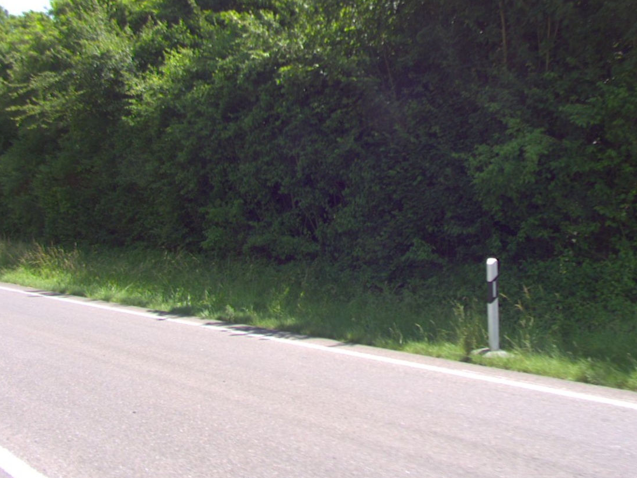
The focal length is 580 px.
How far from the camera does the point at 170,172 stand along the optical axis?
17.7 metres

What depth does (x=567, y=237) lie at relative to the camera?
10.2 meters

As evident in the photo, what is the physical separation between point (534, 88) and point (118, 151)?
14.8m

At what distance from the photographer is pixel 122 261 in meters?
19.2

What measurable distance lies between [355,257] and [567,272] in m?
5.27

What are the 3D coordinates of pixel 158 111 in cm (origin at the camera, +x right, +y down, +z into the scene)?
(-493, -384, 1817)

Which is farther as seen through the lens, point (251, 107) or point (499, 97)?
point (251, 107)

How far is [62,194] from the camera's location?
25433 mm

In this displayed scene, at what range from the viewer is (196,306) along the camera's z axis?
449 inches

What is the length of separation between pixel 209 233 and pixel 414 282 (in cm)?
838

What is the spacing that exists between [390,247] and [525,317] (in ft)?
13.7

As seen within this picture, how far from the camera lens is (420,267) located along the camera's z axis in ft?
41.5

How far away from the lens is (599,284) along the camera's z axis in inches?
375

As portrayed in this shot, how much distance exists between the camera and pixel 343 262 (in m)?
14.1

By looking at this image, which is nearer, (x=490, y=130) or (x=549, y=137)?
(x=549, y=137)

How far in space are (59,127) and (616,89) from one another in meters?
24.0

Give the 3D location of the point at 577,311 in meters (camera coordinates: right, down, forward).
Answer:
(4.03, 1.10, 8.93)

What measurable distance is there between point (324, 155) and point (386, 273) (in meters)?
3.42

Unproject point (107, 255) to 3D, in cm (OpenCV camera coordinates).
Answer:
(-734, 57, 2084)

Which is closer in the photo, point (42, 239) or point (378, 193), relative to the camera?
point (378, 193)

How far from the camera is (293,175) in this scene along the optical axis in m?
15.0

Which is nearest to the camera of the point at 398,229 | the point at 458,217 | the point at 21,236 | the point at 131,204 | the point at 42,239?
the point at 458,217

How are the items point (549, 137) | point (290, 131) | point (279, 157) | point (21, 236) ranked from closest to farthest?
1. point (549, 137)
2. point (279, 157)
3. point (290, 131)
4. point (21, 236)
